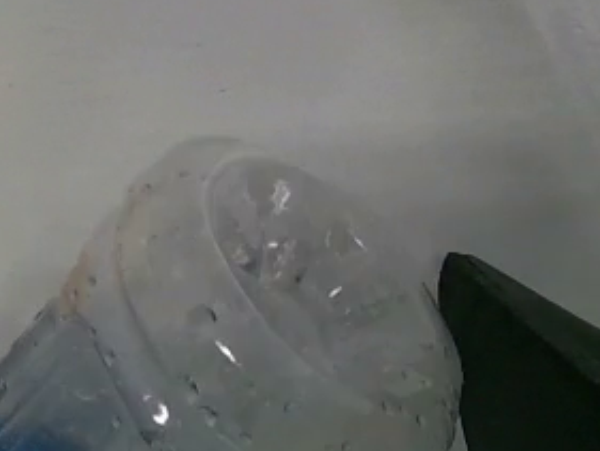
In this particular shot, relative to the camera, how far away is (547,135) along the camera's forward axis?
0.145m

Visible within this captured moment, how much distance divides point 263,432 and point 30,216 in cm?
8.6

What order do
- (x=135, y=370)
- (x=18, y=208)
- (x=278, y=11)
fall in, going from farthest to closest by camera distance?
(x=18, y=208)
(x=278, y=11)
(x=135, y=370)

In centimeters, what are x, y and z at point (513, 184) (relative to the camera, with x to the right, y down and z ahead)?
(3.7, -0.7, 14.9)

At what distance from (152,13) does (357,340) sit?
77 mm

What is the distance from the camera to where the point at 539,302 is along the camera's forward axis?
0.123 metres

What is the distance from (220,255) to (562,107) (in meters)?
0.063

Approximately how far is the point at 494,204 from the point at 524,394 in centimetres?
4.6

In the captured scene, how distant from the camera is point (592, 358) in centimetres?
10.1

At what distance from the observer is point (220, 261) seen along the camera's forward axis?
12.7 centimetres

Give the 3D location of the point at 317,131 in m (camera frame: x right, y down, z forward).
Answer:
(0.003, -0.018, 0.158)

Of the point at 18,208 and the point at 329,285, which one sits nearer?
the point at 329,285

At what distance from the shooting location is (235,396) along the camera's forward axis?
0.406 feet

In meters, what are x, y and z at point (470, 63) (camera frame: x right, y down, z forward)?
(0.029, -0.028, 0.146)

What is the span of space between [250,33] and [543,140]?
5.6cm

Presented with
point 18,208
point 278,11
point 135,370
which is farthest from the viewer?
point 18,208

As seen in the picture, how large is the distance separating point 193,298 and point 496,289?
45 mm

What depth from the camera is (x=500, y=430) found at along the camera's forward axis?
12.3 cm

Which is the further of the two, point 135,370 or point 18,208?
point 18,208

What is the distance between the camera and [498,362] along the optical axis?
123 mm

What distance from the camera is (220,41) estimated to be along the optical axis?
0.160 meters

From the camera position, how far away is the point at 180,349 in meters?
0.125
